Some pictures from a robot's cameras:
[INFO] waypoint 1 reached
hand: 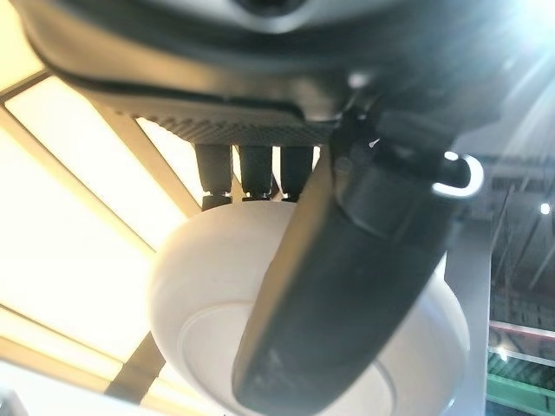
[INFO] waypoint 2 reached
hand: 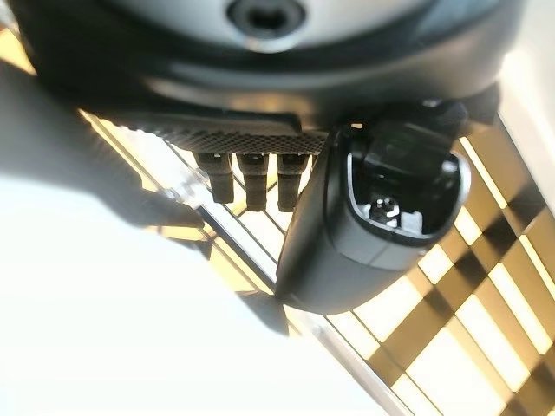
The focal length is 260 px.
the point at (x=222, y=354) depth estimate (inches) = 2.8
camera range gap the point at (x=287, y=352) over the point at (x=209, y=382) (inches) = 1.5
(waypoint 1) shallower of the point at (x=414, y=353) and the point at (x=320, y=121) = point at (x=320, y=121)
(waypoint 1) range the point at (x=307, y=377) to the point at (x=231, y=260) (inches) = 1.8
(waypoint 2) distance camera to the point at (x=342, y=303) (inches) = 3.2
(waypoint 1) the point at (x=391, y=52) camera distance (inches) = 1.9
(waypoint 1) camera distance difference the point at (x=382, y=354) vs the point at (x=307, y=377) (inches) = 0.9
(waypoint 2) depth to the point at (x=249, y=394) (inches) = 3.0
